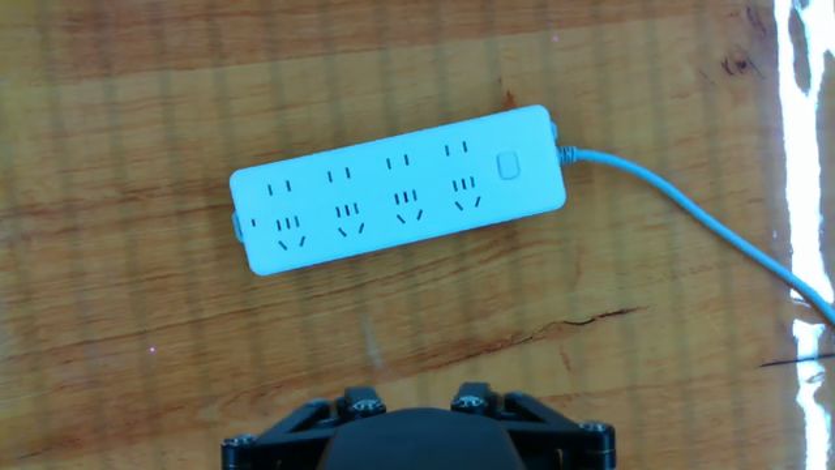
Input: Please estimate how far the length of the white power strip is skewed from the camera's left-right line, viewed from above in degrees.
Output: 13°
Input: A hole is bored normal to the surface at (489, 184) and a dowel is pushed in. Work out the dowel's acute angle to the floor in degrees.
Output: 89°
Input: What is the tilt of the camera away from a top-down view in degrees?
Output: 2°
